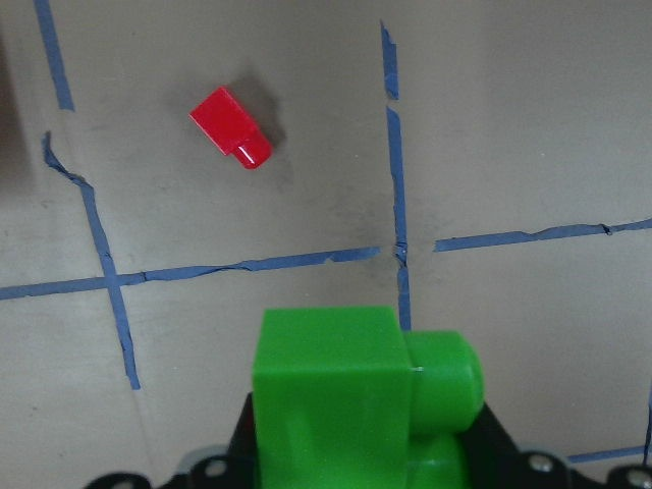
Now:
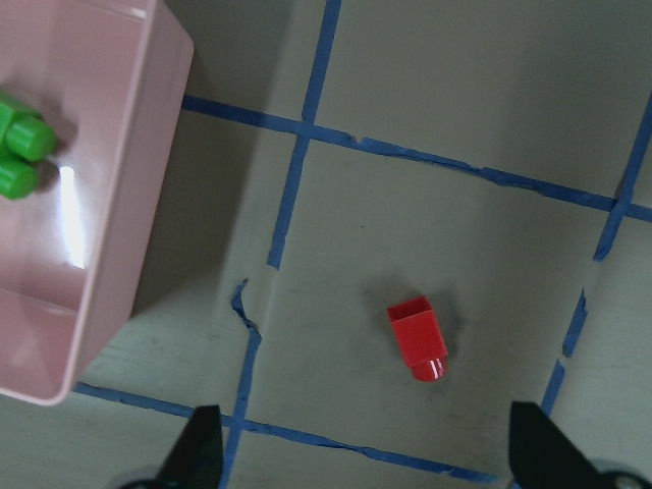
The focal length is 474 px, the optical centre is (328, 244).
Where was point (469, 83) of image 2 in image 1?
out of view
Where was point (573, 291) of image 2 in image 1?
[372, 27]
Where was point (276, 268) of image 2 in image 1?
[71, 110]
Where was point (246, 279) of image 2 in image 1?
[47, 131]
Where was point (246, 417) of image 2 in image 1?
[117, 272]
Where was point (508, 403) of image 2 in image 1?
[357, 170]
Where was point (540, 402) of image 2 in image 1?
[388, 157]
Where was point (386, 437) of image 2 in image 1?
[256, 244]
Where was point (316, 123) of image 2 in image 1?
out of view
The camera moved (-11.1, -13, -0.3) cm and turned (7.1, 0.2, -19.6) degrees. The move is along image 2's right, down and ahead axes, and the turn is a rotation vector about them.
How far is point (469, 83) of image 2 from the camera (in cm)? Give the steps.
In image 1: out of view, so can't triangulate
Estimated depth ~ 32.9 cm
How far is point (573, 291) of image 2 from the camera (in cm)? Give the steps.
In image 1: (372, 27)
Lens distortion: small
Without the rotation = (372, 27) rotated by (-7.1, -0.2, 19.6) degrees = (426, 119)
Shift in y = 119 - 291 = -172 px
Pixels from centre = 119 - 244 = -125 px
Depth = (focal length * move down - pixels from centre * move ahead) / shift = (474 * (-13) - (-125) * (-0.3)) / (-172) = (-6162 - 37.5) / (-172) = -6199.5 / (-172) = 36.0 cm
